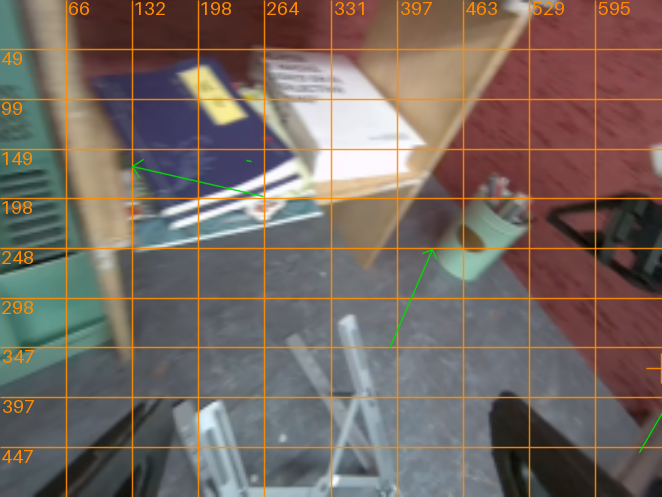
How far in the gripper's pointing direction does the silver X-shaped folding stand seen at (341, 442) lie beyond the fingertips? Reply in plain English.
The remaining forward travel before the fingers are even with the silver X-shaped folding stand seen at (341, 442) is 0.139 metres.
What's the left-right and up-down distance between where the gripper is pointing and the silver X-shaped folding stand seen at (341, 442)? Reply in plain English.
To point right at the silver X-shaped folding stand seen at (341, 442), I need to shift 0.012 metres to the right and 0.243 metres down.
